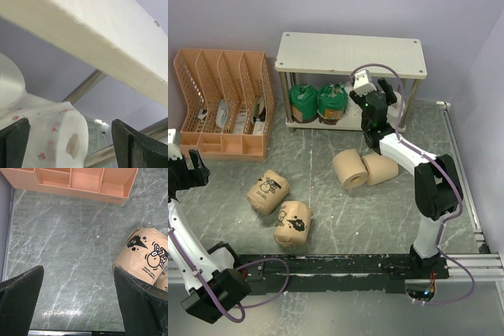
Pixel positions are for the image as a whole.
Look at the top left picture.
Q: Is the top board @ column 108, row 51 inside 50 millimetres of the manipulator's finger tips?
A: no
